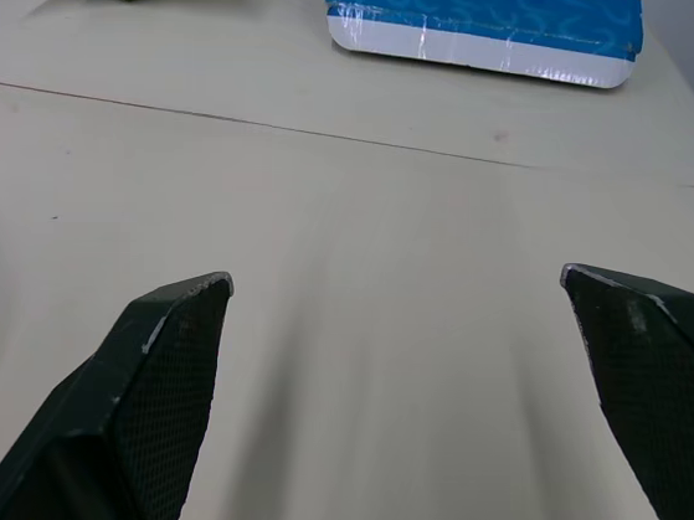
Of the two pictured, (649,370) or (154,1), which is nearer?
(649,370)

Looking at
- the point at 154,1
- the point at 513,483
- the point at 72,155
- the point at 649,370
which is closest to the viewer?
the point at 649,370

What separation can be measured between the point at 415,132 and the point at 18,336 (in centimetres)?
19.4

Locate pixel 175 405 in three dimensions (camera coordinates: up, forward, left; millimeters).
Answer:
(-21, 72, 25)

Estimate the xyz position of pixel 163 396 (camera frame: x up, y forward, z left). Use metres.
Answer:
(-0.019, 0.068, 0.026)

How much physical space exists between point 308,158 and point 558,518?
6.75 inches

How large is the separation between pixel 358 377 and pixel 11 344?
0.11 m

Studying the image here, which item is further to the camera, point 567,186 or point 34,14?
point 34,14

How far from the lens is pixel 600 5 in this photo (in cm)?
29.3

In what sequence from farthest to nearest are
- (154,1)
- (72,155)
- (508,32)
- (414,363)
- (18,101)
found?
(154,1), (508,32), (18,101), (72,155), (414,363)

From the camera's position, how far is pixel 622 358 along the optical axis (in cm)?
8.0

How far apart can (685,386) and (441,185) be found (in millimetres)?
168

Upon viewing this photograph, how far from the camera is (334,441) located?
140 millimetres

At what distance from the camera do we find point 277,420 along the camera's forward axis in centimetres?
14.3

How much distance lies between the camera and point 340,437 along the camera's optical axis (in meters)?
0.14

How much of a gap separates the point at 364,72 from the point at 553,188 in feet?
0.44

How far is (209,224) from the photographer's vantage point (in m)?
0.19

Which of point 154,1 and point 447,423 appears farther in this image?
point 154,1

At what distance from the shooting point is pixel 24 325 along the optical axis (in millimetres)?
153

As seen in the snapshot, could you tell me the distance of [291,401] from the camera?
14.7 centimetres

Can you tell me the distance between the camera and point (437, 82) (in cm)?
29.3

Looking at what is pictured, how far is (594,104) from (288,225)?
217mm

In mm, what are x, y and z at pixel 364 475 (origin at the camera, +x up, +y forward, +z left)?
(-60, 134, -5)
